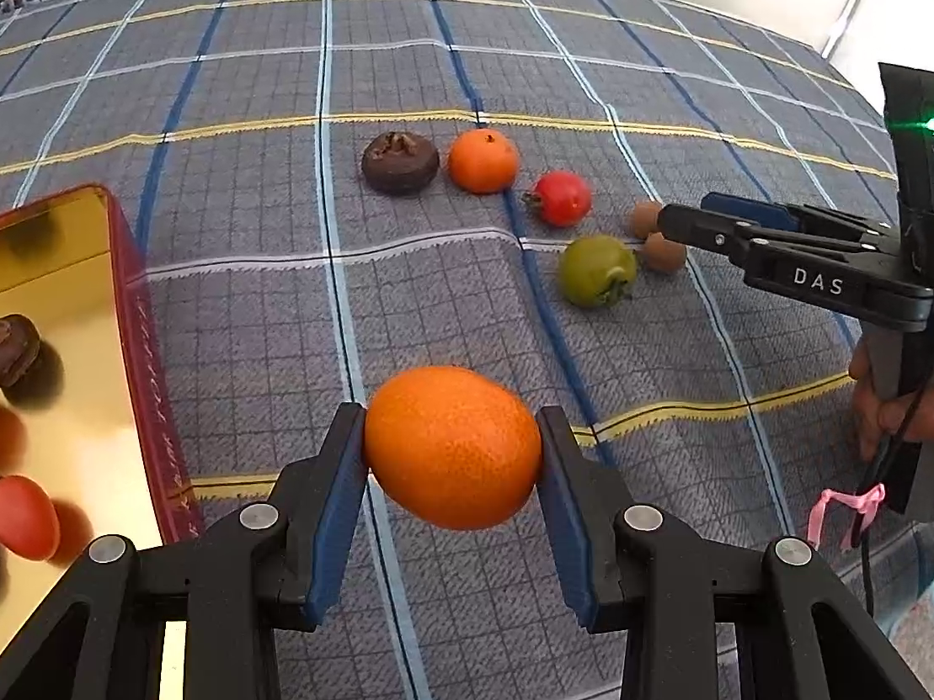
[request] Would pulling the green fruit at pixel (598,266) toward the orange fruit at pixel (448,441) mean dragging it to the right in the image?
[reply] no
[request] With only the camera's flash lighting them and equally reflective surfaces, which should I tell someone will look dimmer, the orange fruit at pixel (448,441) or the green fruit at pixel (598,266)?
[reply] the green fruit
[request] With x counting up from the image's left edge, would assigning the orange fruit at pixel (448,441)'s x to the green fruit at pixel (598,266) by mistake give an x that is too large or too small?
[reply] too small
